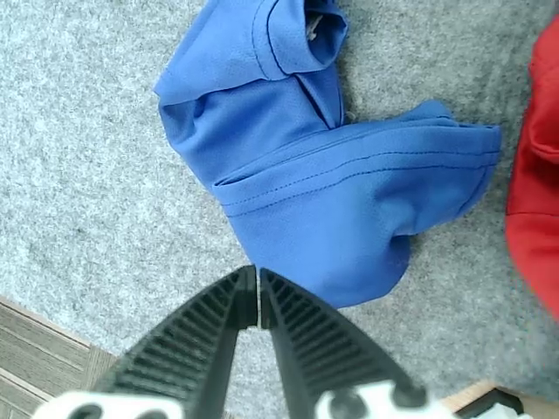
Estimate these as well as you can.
Question: camera to the surface at (378, 87) distance pls
Answer in m.
Answer: 0.216

Question: What's the distance to the surface at (500, 394) from the camera position (m)?
Answer: 0.216

Question: I need the actual distance from the surface at (103, 262) to the surface at (157, 372), not the on-screen one. Answer in m.
Answer: 0.215

Question: Camera-to-surface at (103, 262) range (m)?
Answer: 0.278

Question: What's the length of the vector from the surface at (306, 74) to the surface at (450, 239) (m)?
Answer: 0.117

Question: How much more depth does the surface at (210, 271) have than the surface at (306, 74) (m)?
Answer: 0.064

Question: Distance between the surface at (210, 271) and the surface at (378, 87) please
Answer in m.
Answer: 0.151

